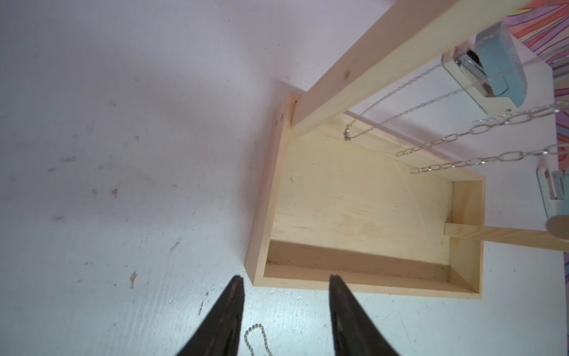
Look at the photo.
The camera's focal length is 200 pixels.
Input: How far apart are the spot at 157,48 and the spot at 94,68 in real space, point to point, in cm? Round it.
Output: 5 centimetres
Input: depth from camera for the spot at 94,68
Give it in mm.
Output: 151 millimetres
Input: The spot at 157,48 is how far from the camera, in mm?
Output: 168 millimetres
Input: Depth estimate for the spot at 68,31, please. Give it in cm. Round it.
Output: 15 centimetres
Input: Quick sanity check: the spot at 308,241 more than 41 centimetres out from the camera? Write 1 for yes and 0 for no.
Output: 0
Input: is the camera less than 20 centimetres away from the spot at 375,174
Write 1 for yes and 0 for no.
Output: 0
